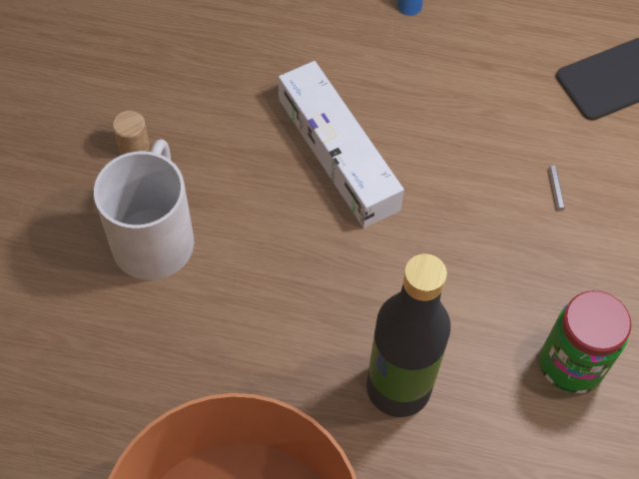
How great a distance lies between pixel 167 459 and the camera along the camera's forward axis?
0.90 meters

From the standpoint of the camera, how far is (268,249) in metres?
1.03

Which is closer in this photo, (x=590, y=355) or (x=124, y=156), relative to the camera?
(x=590, y=355)

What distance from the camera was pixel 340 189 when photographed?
1058 millimetres

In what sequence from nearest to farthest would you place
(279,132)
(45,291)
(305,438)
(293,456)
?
(305,438)
(293,456)
(45,291)
(279,132)

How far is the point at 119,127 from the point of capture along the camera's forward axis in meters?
1.05

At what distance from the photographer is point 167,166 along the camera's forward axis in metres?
0.97

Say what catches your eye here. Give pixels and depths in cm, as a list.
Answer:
- cylinder [130,132]: 104.7 cm
- box [340,144]: 104.5 cm

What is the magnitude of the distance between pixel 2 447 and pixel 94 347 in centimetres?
11.9

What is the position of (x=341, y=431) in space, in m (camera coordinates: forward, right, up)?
(0.947, 0.020, -0.172)

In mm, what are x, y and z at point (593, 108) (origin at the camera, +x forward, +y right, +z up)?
(1113, 289, 138)

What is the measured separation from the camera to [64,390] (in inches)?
37.83

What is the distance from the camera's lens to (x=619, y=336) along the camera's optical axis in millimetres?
885

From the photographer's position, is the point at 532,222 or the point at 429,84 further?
the point at 429,84

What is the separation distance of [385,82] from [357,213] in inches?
6.84

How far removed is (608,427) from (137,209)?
1.615 ft

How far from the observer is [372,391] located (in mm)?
940

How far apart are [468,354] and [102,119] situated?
0.45 metres
